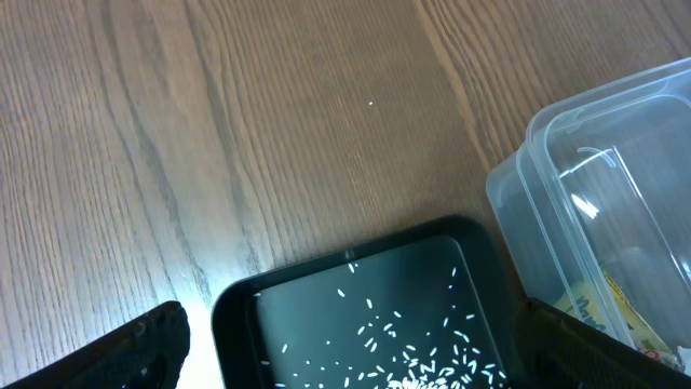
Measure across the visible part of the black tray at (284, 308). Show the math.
Actual span ≈ 20.5 cm
Opposite edges: (216, 304), (516, 301)
Span in the image = √((516 − 216)² + (304 − 301)²) = 300 px
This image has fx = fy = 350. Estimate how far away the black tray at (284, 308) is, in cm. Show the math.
Depth = focal length × actual span / span in the image = 350 × 20.5 / 300 = 23.9 cm
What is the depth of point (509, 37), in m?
0.299
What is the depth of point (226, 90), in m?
0.291
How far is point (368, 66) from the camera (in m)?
0.294
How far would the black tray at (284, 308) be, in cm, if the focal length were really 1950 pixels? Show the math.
Depth = focal length × actual span / span in the image = 1950 × 20.5 / 300 = 133.2 cm
